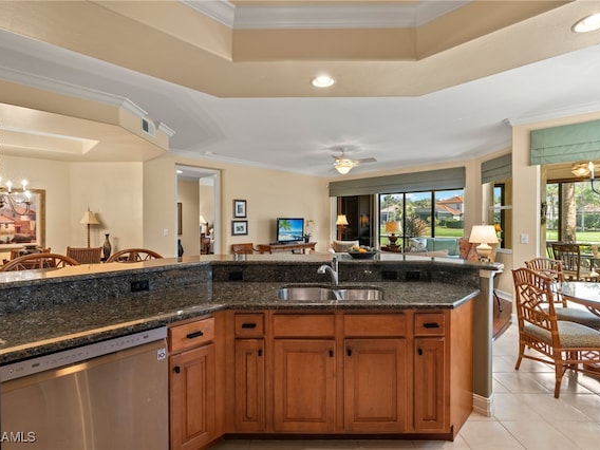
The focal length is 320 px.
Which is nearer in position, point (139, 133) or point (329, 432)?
point (329, 432)

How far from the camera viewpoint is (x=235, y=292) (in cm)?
228

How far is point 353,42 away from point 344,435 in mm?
2467

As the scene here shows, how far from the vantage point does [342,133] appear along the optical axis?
4974mm

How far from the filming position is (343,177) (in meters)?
9.16

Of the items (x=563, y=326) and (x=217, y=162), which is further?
(x=217, y=162)

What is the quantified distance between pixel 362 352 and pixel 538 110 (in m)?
3.85

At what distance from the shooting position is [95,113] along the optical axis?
328cm

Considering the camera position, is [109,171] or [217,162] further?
[217,162]

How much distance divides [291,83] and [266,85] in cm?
18

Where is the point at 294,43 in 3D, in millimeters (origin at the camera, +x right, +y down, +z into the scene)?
(-37, -1154, 2051)

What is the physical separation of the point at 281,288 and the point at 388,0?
6.62 ft

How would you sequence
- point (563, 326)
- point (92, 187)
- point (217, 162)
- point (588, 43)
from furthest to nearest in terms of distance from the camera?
1. point (217, 162)
2. point (92, 187)
3. point (563, 326)
4. point (588, 43)

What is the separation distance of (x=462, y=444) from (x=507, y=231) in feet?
16.1

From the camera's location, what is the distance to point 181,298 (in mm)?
2095

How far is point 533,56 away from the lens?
2036 millimetres

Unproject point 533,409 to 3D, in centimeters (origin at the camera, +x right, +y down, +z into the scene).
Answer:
(174, 137, 239)

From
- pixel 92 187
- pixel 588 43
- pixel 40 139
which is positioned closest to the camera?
pixel 588 43

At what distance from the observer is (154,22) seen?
1755 mm

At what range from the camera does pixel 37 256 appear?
2493mm

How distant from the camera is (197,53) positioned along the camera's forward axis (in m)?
2.00

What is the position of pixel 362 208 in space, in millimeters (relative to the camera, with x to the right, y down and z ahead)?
(1841, -479, 9415)

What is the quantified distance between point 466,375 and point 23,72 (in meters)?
4.28
